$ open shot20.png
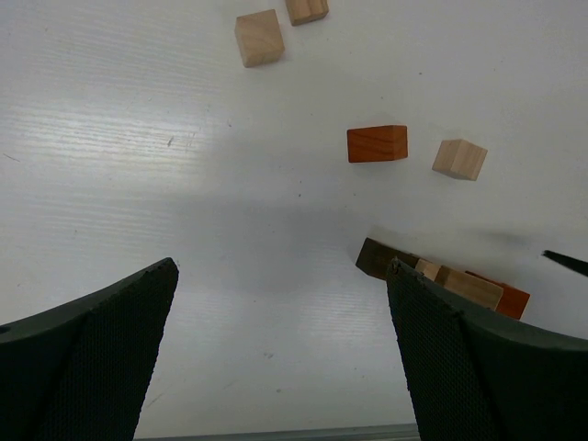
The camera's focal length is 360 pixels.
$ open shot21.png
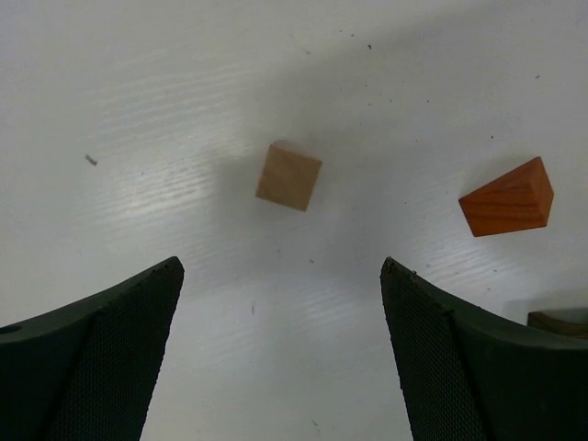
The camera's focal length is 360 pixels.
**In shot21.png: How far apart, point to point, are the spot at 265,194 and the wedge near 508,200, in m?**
0.15 m

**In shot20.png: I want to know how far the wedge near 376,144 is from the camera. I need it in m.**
0.31 m

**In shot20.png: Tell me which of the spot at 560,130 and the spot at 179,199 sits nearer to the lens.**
the spot at 179,199

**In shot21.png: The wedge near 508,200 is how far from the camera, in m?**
0.21 m

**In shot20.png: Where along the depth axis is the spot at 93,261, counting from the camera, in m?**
0.29 m

